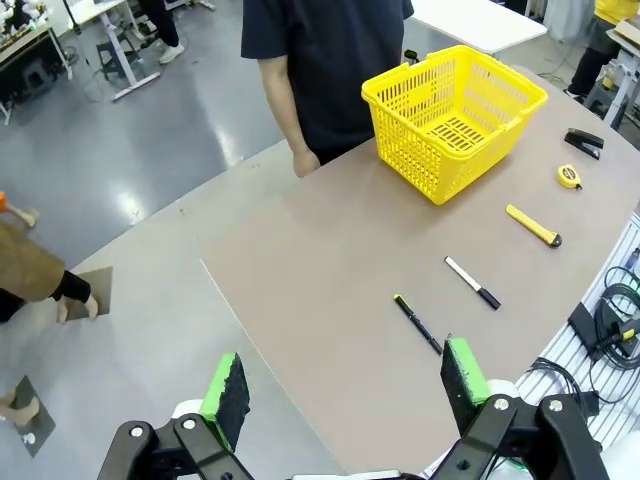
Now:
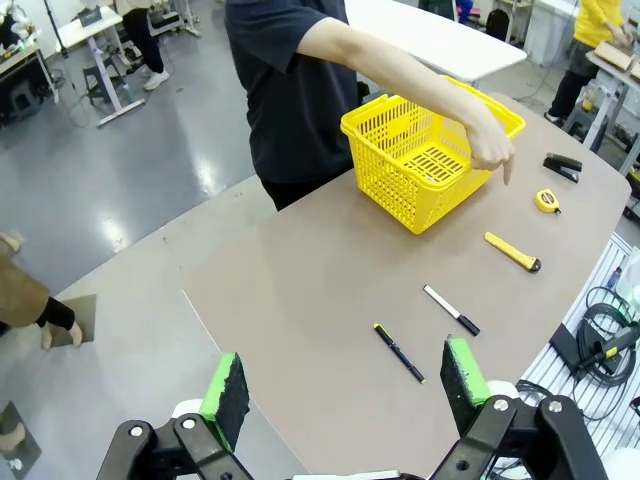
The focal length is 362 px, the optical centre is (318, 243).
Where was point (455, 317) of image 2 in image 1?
[476, 290]
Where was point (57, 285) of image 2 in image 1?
[73, 258]
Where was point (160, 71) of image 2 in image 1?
[175, 44]
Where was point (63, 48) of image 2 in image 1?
[75, 25]
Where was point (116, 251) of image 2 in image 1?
[133, 223]
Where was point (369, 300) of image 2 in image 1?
[389, 270]
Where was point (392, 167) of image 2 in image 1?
[414, 135]
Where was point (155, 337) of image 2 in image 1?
[171, 309]
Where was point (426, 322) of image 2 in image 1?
[446, 294]
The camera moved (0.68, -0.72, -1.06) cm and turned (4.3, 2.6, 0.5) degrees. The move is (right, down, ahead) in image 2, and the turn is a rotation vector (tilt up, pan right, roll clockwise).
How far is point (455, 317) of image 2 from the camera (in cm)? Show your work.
Match in image 1: (476, 290)
Lens distortion: too large to triangulate
Depth ≈ 62.8 cm
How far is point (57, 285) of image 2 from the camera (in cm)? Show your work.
Match in image 1: (73, 258)
Lens distortion: too large to triangulate
Depth ≈ 177.4 cm
